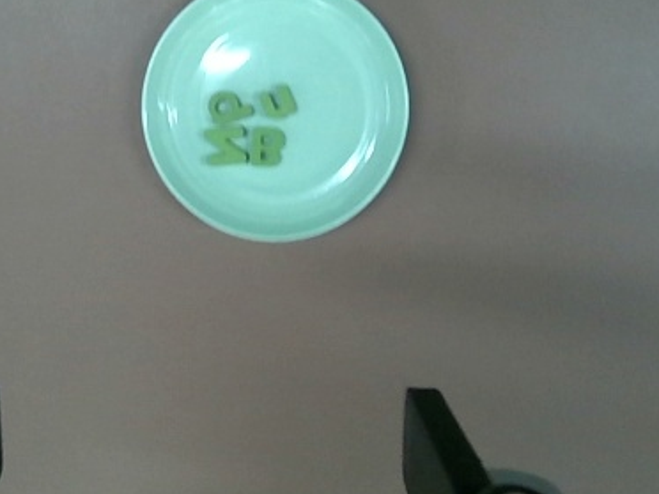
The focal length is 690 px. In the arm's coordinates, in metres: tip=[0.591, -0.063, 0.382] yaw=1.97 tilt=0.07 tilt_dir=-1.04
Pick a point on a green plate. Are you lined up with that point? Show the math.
Green plate: pixel (277, 89)
Going straight down, the gripper lands at: (265, 198)
Offset right in the image ~ 0.011 m
Offset up in the image ~ 0.085 m
Image right, in the arm's axes = (cos(yaw), sin(yaw)) = (cos(1.97), sin(1.97)) = (-0.389, 0.921)
Image up, in the arm's axes = (-sin(yaw), cos(yaw)) = (-0.921, -0.389)
Move = offset right * image right + offset up * image up = 0.011 * (-0.389, 0.921) + 0.085 * (-0.921, -0.389) = (-0.083, -0.023) m
Target = tip + move = (0.591, -0.063) + (-0.083, -0.023) = (0.508, -0.086) m
Length of the move = sqrt((-0.083)**2 + (-0.023)**2) = 0.086 m
Lined up (within 0.02 m)? 0.086 >= 0.02, so no
